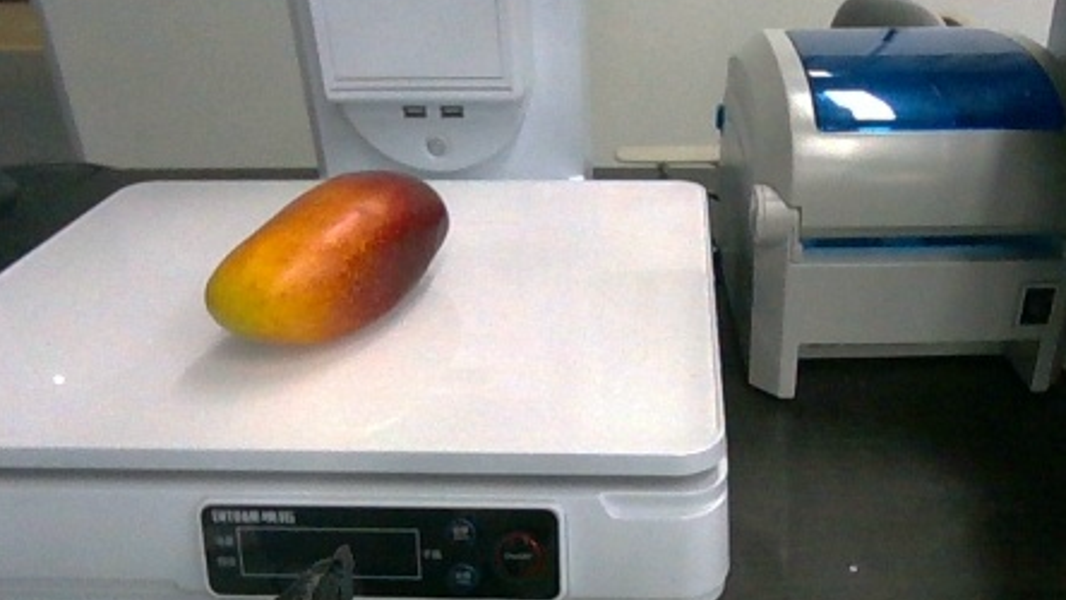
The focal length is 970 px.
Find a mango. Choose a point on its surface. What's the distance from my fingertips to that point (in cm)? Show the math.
Where the fingertips would meet: at (734, 584), depth ≈ 10.1 cm
Mango: at (330, 255), depth ≈ 38.6 cm
Forward = object depth - fingertip depth = 38.6 - 10.1 = 28.5 cm
Right of the fingertips ≈ -13.7 cm
Down from the fingertips ≈ -6.7 cm
Total distance = √(forward² + right² + down²) = √(28.5² + (-13.7)² + (-6.7)²) = 32.3 cm
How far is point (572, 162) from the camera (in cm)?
66.9
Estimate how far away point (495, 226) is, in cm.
52.9
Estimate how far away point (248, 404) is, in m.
0.370
